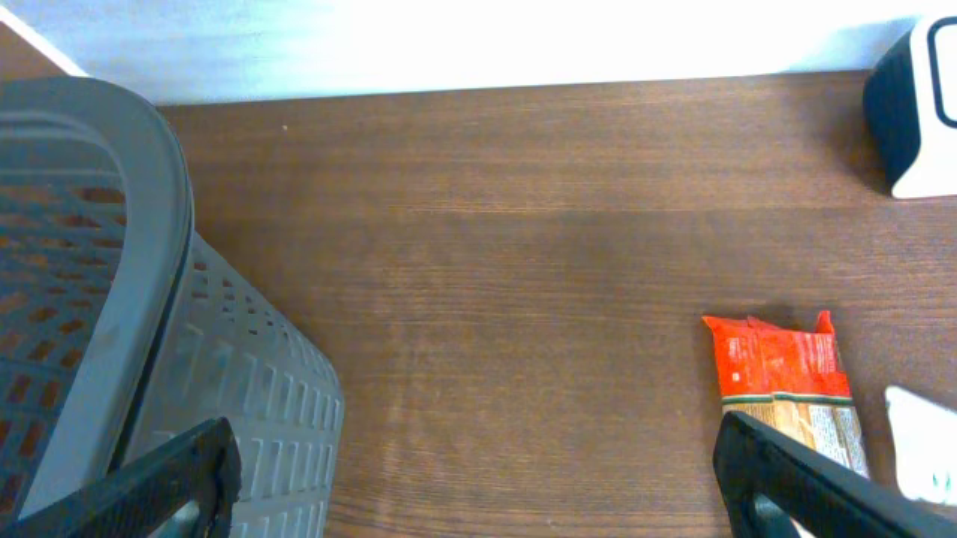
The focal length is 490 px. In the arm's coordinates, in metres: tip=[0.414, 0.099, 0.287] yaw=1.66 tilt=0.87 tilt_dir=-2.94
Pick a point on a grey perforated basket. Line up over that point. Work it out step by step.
Grey perforated basket: pixel (127, 304)
Where the gripper would land: (529, 471)
Gap right in the image ≈ -0.106 m
Gap up in the image ≈ 0.040 m
Image right, in the arm's axes = (cos(yaw), sin(yaw)) = (cos(1.66), sin(1.66)) = (-0.089, 0.996)
Image up, in the arm's axes = (-sin(yaw), cos(yaw)) = (-0.996, -0.089)
Move = gap right * image right + gap up * image up = -0.106 * (-0.089, 0.996) + 0.040 * (-0.996, -0.089) = (-0.030, -0.109) m
Goal = tip + move = (0.414, 0.099) + (-0.030, -0.109) = (0.384, -0.010) m
Distance to move = sqrt((-0.030)^2 + (-0.109)^2) = 0.113 m
Lined up before moving (within 0.02 m)? 0.113 >= 0.02, so no
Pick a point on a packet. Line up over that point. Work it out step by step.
Packet: pixel (782, 378)
Where the gripper would land: (529, 471)
Gap right in the image ≈ 0.185 m
Gap up in the image ≈ 0.061 m
Image right, in the arm's axes = (cos(yaw), sin(yaw)) = (cos(1.66), sin(1.66)) = (-0.089, 0.996)
Image up, in the arm's axes = (-sin(yaw), cos(yaw)) = (-0.996, -0.089)
Move = gap right * image right + gap up * image up = 0.185 * (-0.089, 0.996) + 0.061 * (-0.996, -0.089) = (-0.077, 0.179) m
Goal = tip + move = (0.414, 0.099) + (-0.077, 0.179) = (0.337, 0.278) m
Distance to move = sqrt((-0.077)^2 + 0.179^2) = 0.195 m
Lined up before moving (within 0.02 m)? 0.195 >= 0.02, so no
